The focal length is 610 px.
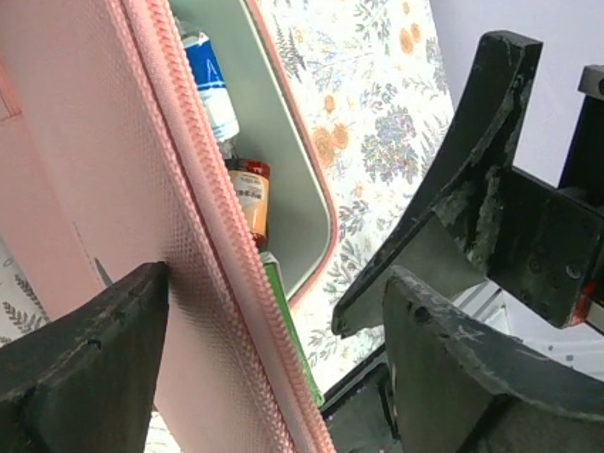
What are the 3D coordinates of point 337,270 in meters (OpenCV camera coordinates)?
(0.037, 0.046, 0.657)

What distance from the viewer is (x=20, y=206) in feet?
1.103

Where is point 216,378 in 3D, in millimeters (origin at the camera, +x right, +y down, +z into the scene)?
(-20, 36, 144)

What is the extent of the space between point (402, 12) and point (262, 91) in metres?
0.446

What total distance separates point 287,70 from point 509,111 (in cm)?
43.6

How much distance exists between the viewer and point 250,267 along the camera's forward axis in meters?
0.122

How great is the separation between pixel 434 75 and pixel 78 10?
83.8 centimetres

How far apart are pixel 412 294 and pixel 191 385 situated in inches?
2.81

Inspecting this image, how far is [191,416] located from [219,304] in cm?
6.5

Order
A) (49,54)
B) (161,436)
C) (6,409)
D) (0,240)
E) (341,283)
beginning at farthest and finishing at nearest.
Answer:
1. (341,283)
2. (161,436)
3. (0,240)
4. (49,54)
5. (6,409)

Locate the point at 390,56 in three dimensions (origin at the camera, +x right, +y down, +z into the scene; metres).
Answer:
(0.116, -0.226, 0.803)

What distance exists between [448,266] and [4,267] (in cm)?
27.6

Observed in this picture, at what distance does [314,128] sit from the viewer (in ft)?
2.132

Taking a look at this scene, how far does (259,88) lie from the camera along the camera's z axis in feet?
1.591

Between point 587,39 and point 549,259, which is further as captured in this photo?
point 587,39

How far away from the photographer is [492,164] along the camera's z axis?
0.222 metres

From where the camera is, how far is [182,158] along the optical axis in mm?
117

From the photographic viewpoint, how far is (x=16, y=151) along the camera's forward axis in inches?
12.24

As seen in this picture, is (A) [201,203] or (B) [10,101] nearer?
(A) [201,203]

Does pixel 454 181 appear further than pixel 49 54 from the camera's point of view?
Yes

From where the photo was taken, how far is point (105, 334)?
0.323 feet

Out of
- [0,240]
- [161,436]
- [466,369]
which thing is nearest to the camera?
[466,369]

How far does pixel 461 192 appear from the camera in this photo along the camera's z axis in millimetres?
219
